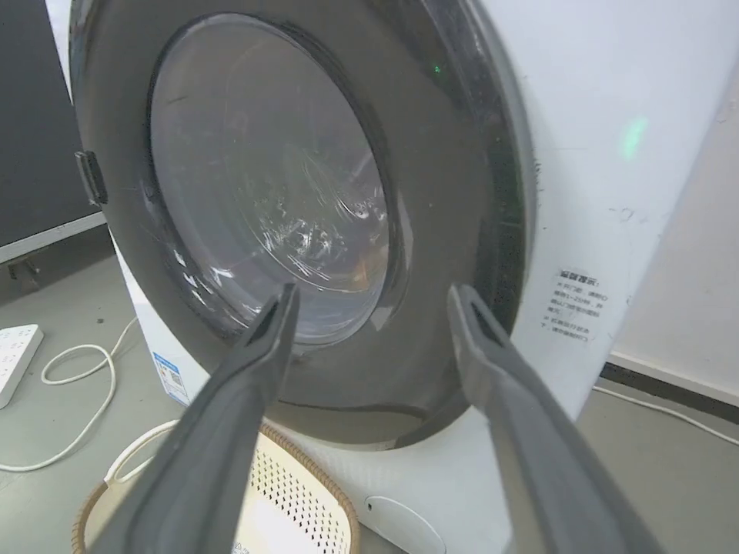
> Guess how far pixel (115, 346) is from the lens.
Approx. 86.4 cm
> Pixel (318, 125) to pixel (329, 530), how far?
Approx. 49.0 cm
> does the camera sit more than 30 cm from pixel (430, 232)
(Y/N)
N
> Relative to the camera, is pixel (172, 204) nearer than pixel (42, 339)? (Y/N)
Y
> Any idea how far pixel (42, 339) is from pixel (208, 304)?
Approx. 74.3 cm
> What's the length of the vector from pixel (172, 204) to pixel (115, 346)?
Approx. 60.9 cm
